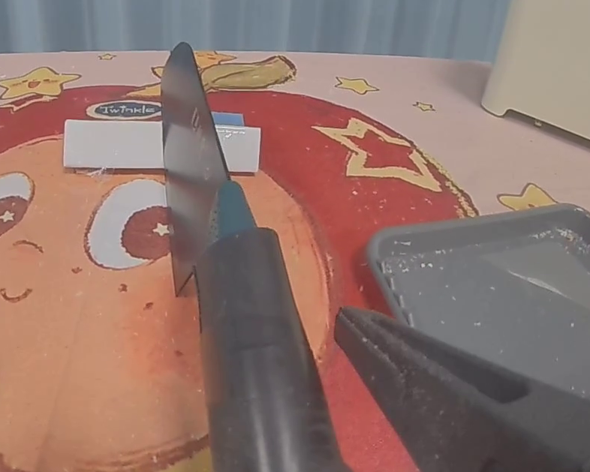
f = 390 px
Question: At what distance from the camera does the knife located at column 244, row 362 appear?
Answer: 8.6 cm

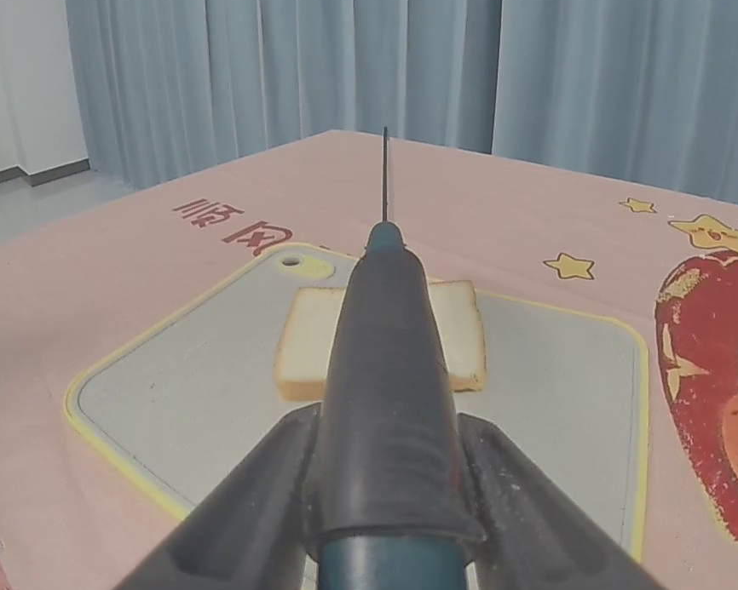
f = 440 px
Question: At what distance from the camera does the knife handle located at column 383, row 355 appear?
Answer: 8.3 cm

